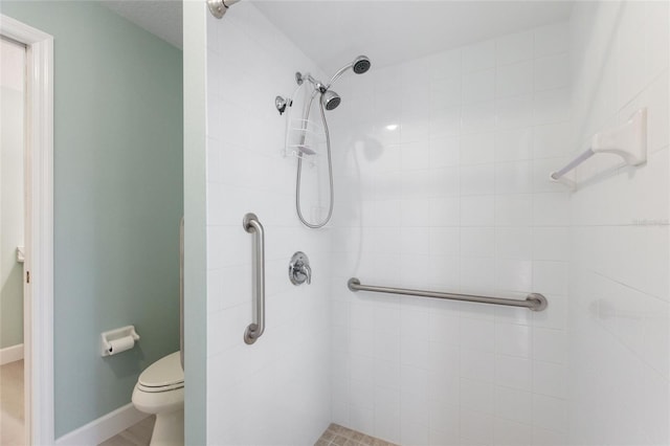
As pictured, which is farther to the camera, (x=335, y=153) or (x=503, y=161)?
(x=335, y=153)

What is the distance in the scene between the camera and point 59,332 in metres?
1.48

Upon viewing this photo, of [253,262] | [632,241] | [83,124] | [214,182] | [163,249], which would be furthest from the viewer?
[163,249]

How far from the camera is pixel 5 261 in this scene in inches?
97.9

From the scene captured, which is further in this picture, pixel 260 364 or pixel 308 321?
pixel 308 321

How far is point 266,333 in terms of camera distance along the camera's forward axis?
1302 millimetres

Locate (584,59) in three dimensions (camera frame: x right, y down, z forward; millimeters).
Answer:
(920, -604, 1083)

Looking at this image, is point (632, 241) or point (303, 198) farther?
point (303, 198)

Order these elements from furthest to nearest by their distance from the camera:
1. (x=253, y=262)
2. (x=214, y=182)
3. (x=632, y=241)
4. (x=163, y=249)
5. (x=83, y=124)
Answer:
(x=163, y=249) > (x=83, y=124) > (x=253, y=262) > (x=214, y=182) > (x=632, y=241)

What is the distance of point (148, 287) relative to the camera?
6.15 ft

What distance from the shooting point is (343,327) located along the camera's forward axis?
179 cm

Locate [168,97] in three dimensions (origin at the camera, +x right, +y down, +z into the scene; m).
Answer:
(-1.11, -0.83, 1.96)

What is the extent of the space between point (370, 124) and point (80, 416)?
7.33 ft

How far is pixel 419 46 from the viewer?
150 centimetres

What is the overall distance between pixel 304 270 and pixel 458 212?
0.84 meters

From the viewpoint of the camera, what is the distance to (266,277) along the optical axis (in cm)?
130

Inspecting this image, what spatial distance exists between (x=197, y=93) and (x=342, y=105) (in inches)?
39.5

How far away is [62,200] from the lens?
4.89 ft

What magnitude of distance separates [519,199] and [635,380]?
0.86m

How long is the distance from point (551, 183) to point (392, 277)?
2.89 ft

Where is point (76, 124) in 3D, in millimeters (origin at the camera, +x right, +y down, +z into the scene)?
(-1355, -519, 1543)

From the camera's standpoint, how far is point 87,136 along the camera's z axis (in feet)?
5.19

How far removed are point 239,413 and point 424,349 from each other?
958 millimetres
